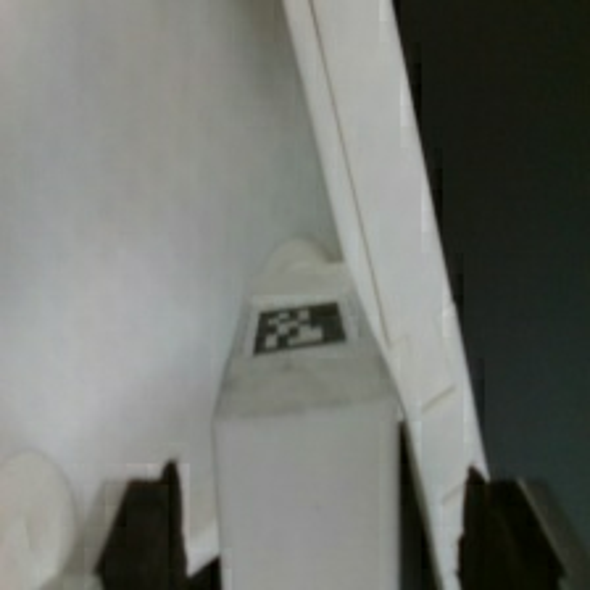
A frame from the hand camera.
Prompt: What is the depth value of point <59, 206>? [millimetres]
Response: It's about 152 millimetres away.

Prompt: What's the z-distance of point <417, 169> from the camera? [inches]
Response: Looks like 5 inches.

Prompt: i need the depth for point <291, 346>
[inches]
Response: About 4 inches.

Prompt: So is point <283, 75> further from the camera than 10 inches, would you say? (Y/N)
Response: N

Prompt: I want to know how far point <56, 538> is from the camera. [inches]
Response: It's roughly 6 inches from the lens.

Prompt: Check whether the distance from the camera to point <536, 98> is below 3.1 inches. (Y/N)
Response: N

